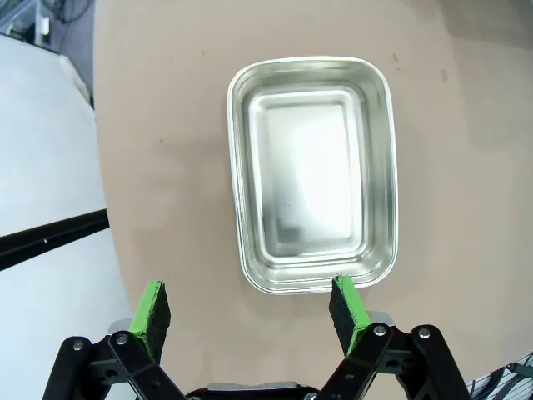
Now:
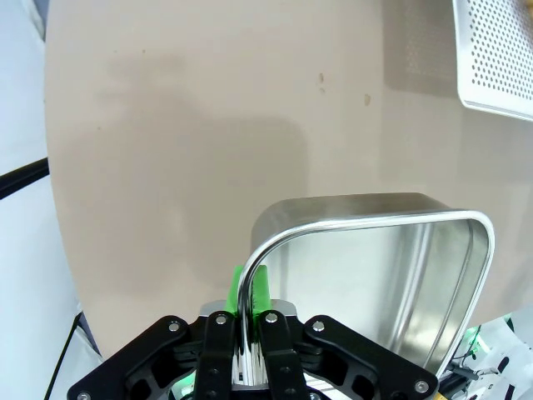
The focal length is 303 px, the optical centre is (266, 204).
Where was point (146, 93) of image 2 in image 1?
[212, 96]
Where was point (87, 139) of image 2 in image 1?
[148, 154]
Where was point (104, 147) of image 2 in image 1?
[169, 160]
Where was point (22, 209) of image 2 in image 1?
[82, 266]
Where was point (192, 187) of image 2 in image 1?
[277, 195]
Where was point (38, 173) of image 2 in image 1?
[97, 224]
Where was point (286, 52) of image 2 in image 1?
[353, 36]
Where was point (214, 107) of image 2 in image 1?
[290, 101]
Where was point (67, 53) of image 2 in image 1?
[119, 67]
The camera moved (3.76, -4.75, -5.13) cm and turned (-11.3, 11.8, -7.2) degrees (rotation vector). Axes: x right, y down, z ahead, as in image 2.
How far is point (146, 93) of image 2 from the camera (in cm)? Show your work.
Same point in image 1: (212, 96)
Lens distortion: too large to triangulate
Depth ≈ 28.5 cm
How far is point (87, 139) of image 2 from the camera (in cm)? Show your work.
Same point in image 1: (148, 154)
Lens distortion: too large to triangulate
Depth ≈ 29.0 cm
